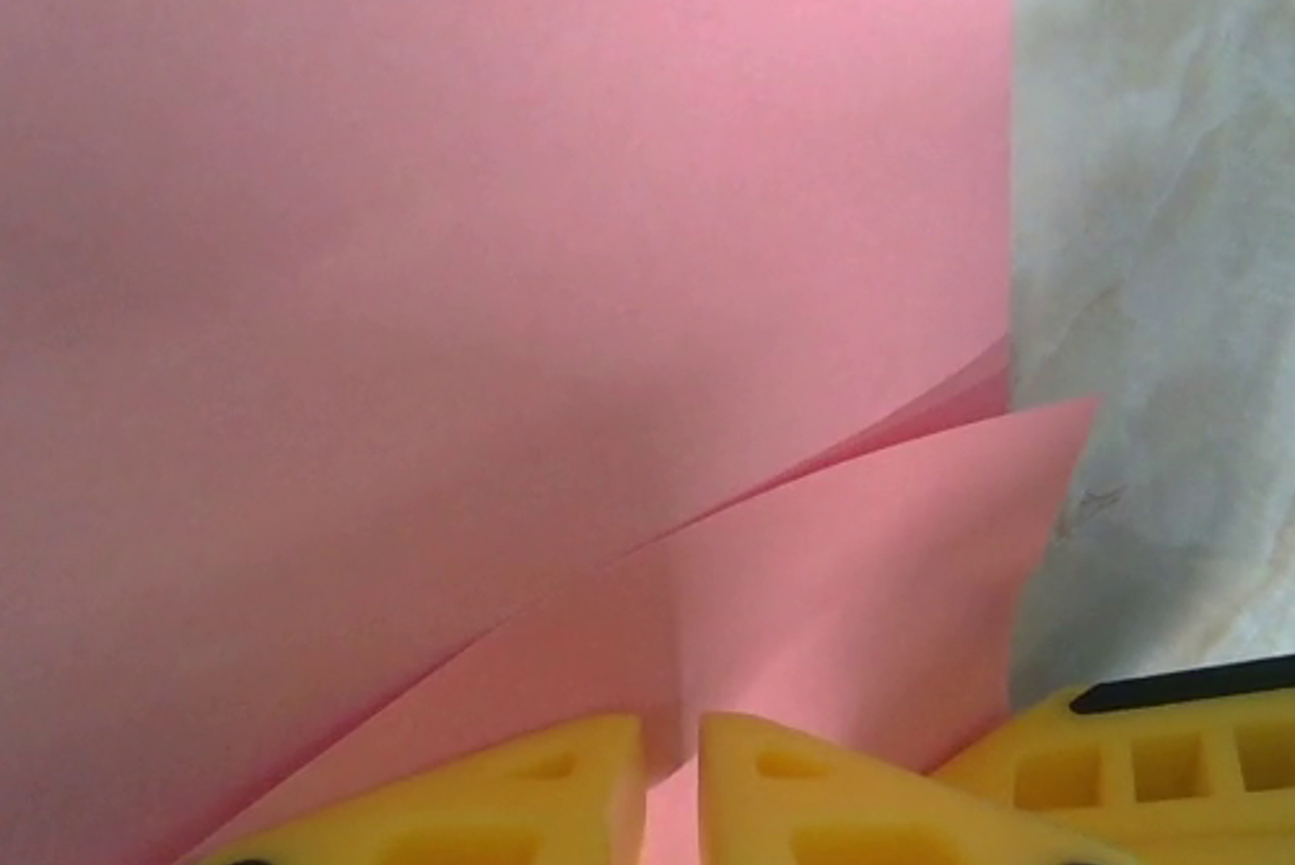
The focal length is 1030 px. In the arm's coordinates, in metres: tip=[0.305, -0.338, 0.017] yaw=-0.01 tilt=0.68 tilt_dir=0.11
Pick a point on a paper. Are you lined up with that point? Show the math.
Paper: pixel (408, 175)
Where the gripper would land, going straight down: (657, 752)
Offset right in the image ≈ -0.020 m
Offset up in the image ≈ 0.056 m
Image right, in the arm's axes = (cos(yaw), sin(yaw)) = (cos(-0.01), sin(-0.01)) = (1.000, -0.010)
Image up, in the arm's axes = (-sin(yaw), cos(yaw)) = (0.010, 1.000)
Move = offset right × image right + offset up × image up = -0.020 × (1.000, -0.010) + 0.056 × (0.010, 1.000) = (-0.019, 0.056) m
New position = tip + move = (0.305, -0.338) + (-0.019, 0.056) = (0.286, -0.282) m
Distance to move = √((-0.019)² + 0.056²) = 0.059 m
Lined up (within 0.02 m)? 0.059 ≥ 0.02, so no
